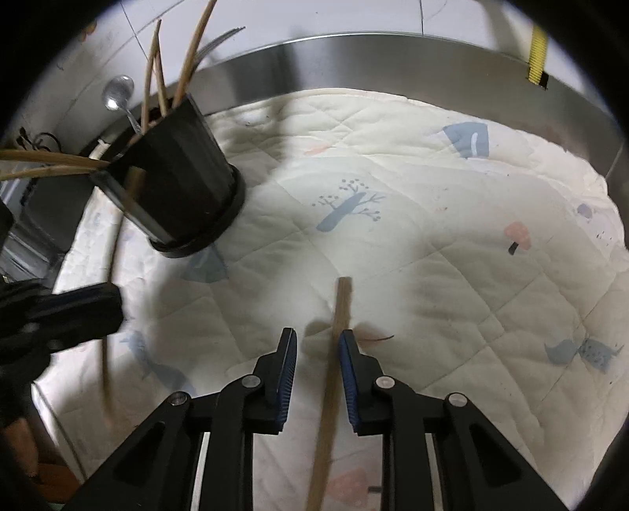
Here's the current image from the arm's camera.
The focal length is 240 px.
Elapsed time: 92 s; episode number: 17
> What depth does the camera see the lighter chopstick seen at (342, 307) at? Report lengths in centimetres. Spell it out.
fourteen centimetres
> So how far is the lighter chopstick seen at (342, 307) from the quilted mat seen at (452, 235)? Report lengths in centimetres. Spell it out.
nine centimetres
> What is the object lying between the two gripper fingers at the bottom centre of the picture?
A thin wooden stick resembling a chopstick
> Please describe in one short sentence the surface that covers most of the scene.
The surface is a white quilted fabric printed with small pictures such as a tree and a mushroom.
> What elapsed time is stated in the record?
92 s
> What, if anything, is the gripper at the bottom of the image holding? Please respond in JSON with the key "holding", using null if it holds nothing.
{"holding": null}
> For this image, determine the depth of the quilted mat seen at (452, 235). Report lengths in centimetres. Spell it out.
fifteen centimetres
